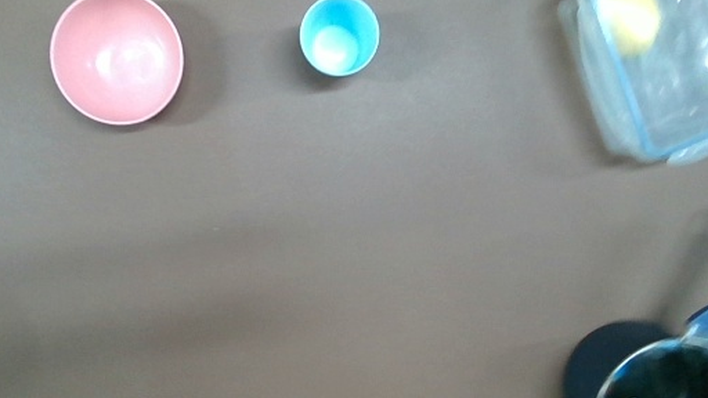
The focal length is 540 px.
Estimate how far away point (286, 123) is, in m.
0.60
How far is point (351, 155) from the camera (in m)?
0.61
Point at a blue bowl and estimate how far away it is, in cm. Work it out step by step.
Position in the image: (338, 28)
Endpoints: (300, 35), (378, 35)
Apparent size = 378 - 300 = 78 px
Actual size: about 8.1 cm
Distance from the camera = focal length * actual size / apparent size = 540 * 8.1 / 78 = 56.1 cm
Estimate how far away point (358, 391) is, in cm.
65.2
